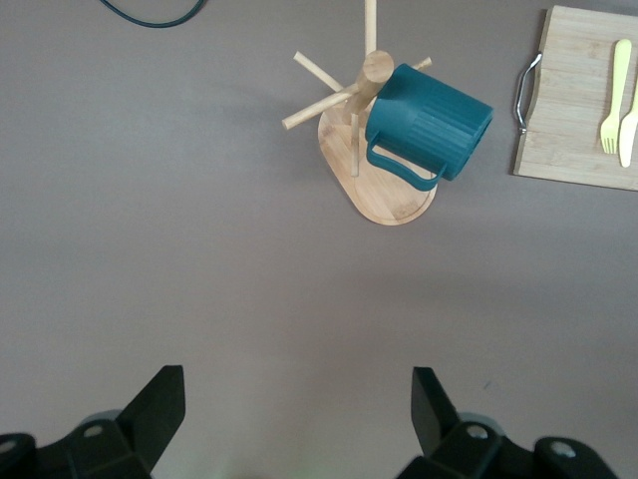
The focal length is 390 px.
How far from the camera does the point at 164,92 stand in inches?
22.51

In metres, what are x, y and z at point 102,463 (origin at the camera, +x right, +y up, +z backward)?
(-0.053, -0.052, -0.092)

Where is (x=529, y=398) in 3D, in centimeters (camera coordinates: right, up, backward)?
(36.4, -27.1, -67.1)

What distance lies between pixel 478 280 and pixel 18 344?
77.0 centimetres

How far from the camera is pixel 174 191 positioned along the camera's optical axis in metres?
0.60

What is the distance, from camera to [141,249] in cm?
61.3

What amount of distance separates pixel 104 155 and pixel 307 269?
0.36 m

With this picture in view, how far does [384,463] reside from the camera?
2.265 ft

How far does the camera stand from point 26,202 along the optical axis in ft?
1.95

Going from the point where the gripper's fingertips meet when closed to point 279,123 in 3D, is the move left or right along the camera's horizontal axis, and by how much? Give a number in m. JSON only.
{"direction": "left", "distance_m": 0.054}

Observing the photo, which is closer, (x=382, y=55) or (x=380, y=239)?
(x=382, y=55)

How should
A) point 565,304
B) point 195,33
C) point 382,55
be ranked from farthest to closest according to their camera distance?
point 565,304 > point 195,33 > point 382,55

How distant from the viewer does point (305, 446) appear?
0.68 metres

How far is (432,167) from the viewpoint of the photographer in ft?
1.19

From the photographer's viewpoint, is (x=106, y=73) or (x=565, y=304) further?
(x=565, y=304)

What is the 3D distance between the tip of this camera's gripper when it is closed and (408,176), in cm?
24.7

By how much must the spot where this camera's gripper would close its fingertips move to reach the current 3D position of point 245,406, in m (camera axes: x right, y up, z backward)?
(-0.122, -0.219, -0.501)

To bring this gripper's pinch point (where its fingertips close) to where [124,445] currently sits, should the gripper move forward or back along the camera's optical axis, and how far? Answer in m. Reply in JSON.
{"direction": "back", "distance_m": 0.062}

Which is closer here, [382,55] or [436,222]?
[382,55]

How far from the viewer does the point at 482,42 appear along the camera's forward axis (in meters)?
0.57

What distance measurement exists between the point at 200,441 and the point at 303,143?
21.34 inches

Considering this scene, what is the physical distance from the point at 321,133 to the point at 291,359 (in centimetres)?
37.1

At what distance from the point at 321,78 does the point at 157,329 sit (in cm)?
47.4

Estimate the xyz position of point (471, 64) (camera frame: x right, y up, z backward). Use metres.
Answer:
(0.222, 0.267, -0.571)

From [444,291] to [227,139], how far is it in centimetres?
42.1

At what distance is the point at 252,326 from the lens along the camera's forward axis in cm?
64.0

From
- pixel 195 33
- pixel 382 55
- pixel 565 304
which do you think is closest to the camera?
pixel 382 55
